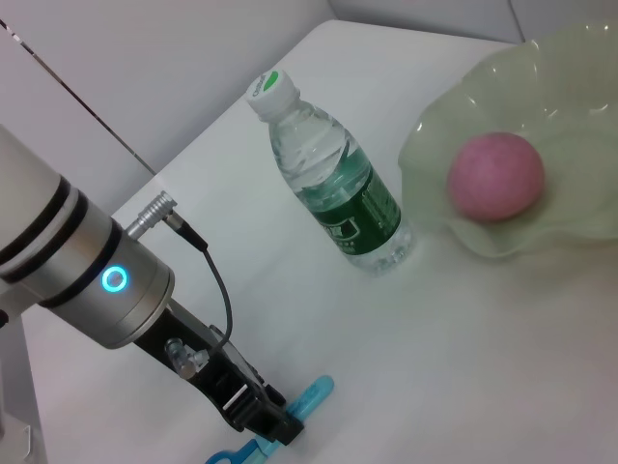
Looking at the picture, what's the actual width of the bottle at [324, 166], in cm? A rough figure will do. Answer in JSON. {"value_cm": 6}
